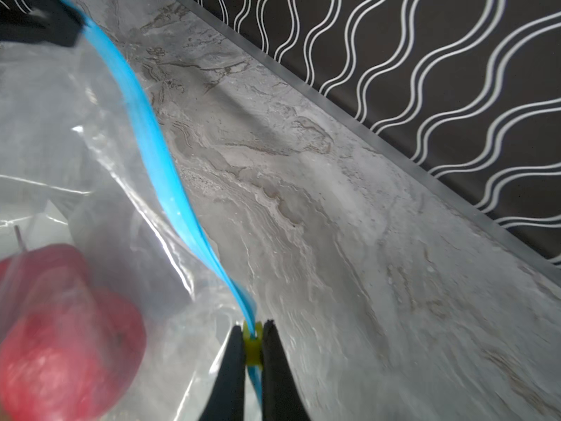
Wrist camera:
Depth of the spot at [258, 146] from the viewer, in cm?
I'd say 25.2 centimeters.
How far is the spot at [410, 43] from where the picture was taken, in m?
0.235 meters.
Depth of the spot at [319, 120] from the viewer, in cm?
Depth: 27.8 centimeters.
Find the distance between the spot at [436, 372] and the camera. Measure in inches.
Maybe 8.0 inches.
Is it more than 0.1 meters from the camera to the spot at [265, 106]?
yes
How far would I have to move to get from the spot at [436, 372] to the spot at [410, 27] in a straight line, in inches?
About 10.9 inches apart.
